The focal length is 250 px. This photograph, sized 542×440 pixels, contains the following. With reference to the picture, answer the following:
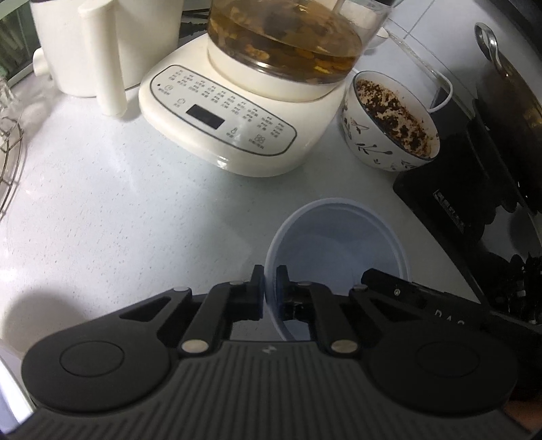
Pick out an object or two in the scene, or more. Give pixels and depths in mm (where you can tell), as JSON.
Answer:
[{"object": "white appliance", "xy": [102, 50], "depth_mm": 117}, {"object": "glass pot", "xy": [282, 42]}, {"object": "white patterned bowl", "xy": [389, 125]}, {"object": "pale blue plastic bowl", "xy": [338, 243], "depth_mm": 199}]

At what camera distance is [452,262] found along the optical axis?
10.49 inches

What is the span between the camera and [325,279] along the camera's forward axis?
19.5cm

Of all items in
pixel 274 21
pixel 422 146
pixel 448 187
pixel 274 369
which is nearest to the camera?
pixel 274 369

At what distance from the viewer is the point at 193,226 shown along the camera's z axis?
0.192 metres

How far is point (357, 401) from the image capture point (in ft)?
0.130

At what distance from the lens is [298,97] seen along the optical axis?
0.217 m

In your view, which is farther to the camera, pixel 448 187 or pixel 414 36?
pixel 414 36

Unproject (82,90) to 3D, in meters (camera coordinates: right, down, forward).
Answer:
(-0.196, -0.128, 0.188)

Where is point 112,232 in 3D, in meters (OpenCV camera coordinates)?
(-0.122, 0.016, 0.170)

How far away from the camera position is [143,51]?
0.598 ft

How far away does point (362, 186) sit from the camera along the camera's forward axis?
25.8cm

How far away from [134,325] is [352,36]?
0.749 feet

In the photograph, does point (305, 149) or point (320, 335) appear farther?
point (305, 149)

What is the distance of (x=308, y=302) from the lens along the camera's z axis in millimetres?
102

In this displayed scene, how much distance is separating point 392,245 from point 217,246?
135 mm

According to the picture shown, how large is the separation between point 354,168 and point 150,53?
0.246 meters

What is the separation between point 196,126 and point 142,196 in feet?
0.234
